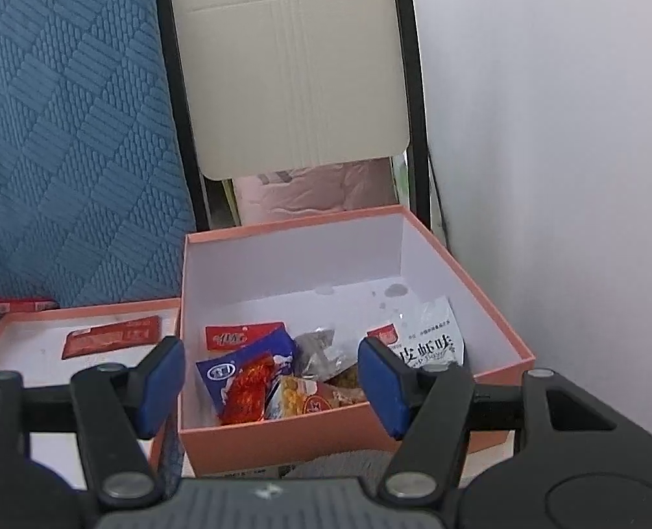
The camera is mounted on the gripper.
Input: Let me know the depth of the spot at column 441, row 122.
Output: 104.6 cm.
Input: Let me know the depth of the spot at column 496, row 148.
Output: 80.5 cm.
Input: Let me know the depth of the spot at column 581, row 373.
Output: 64.3 cm.
Input: Let me know the depth of the spot at column 370, row 426.
Output: 34.3 cm.
Input: Let me know the depth of the spot at column 3, row 83.
Output: 49.2 cm.
Input: Let me know the depth of the spot at column 36, row 66.
Output: 49.2 cm.
